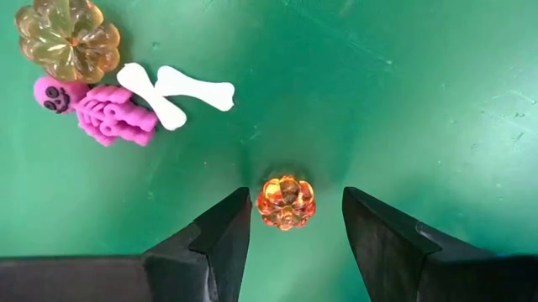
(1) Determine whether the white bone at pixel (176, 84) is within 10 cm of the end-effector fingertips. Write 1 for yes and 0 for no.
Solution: 1
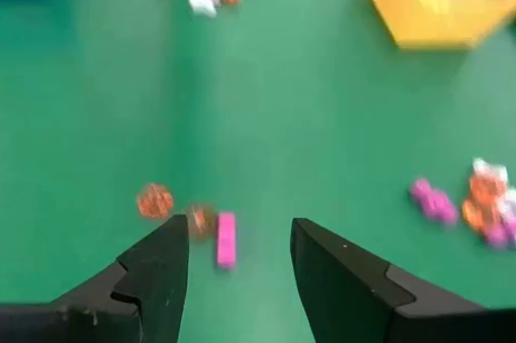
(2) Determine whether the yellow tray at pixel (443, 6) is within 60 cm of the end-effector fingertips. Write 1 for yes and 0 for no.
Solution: 1
